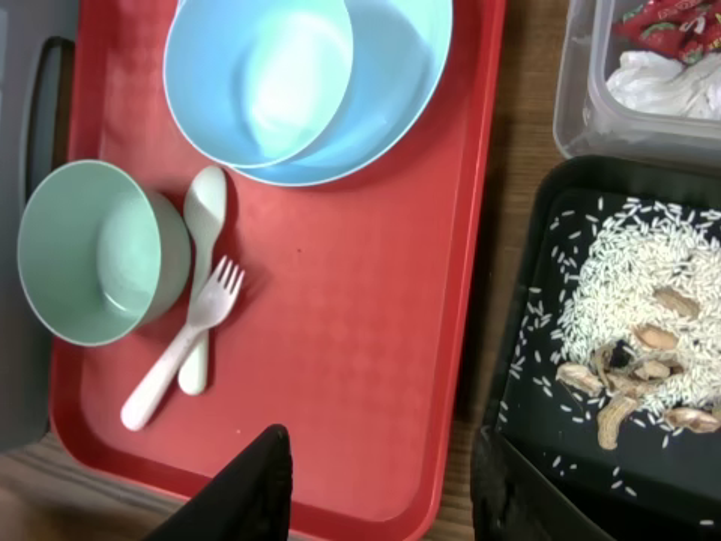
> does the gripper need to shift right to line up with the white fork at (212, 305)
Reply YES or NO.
NO
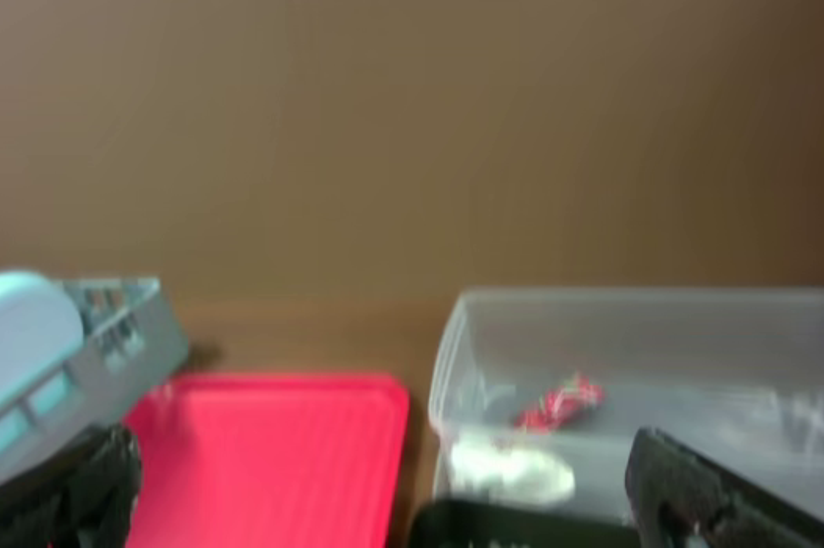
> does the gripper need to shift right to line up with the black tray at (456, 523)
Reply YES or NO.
YES
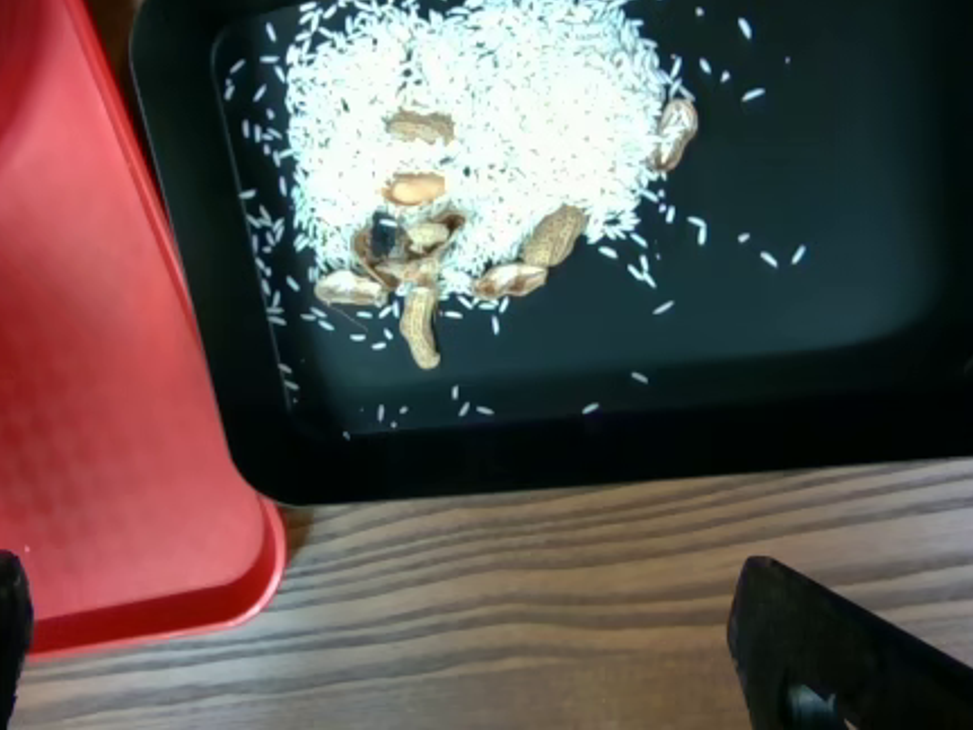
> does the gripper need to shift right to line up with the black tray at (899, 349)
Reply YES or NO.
YES
